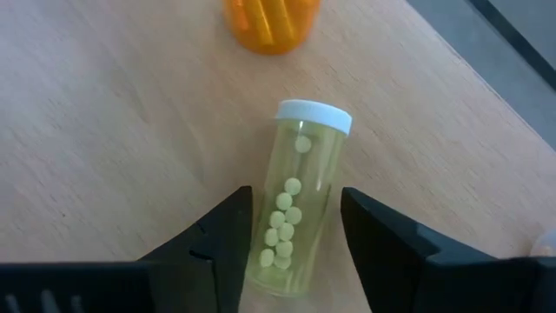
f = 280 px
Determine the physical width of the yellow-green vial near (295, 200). Approximately 21 millimetres
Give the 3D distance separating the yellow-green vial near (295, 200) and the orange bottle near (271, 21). Approximately 59 millimetres
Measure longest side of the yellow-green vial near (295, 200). Approximately 63 millimetres
